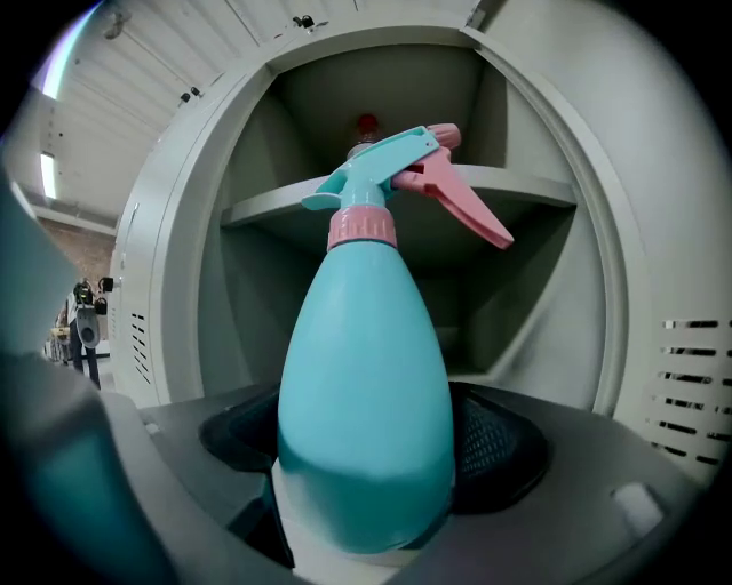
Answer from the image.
Which one is deeper in the image, the surface at (x=522, y=309) or the surface at (x=359, y=259)?
the surface at (x=522, y=309)
depth from camera for the bottle located at (x=367, y=376)
In inches, please.
approx. 2.0 in
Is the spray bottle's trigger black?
No, the trigger is pink.
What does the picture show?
A gripper is holding a spray bottle in front of an open, light-coloured metal cabinet with shelves.
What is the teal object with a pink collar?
It is a spray bottle.
Let me know how far beyond the surface at (x=381, y=399) the surface at (x=484, y=377) sits along the viewing direction. In inches, please.
approx. 6.8 in
The surface at (x=522, y=309) and the bottle located at (x=367, y=376): distance, in inches?
approx. 8.2 in
